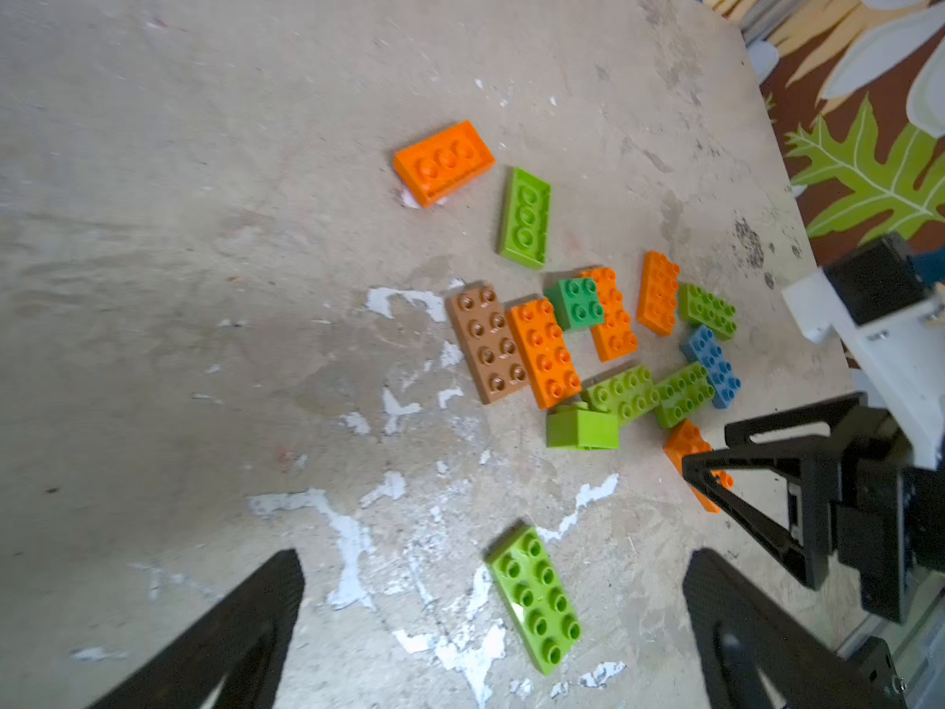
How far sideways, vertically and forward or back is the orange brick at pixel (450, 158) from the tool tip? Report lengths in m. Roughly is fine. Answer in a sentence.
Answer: The move that takes the tool tip to the orange brick at pixel (450, 158), in its own frame, is 0.03 meters left, 0.07 meters up and 0.21 meters forward.
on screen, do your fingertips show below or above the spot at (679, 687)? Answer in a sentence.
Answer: The fingertips appear above the spot at (679, 687) in the picture.
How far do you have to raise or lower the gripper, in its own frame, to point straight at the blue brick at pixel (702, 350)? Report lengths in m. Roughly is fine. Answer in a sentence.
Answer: The gripper's vertical error to the blue brick at pixel (702, 350), expressed in its own frame, is 0.07 meters down.
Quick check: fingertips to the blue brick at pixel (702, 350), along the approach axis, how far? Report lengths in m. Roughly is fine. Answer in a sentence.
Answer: Ignoring sideways offset, the blue brick at pixel (702, 350) is ahead of the fingertips along the tool axis by 0.24 meters.
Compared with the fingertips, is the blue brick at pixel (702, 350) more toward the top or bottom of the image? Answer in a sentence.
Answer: The blue brick at pixel (702, 350) is closer to the top edge than the fingertips.
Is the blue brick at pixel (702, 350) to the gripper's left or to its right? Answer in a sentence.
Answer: To grasp the blue brick at pixel (702, 350), the jaws have to slide right.
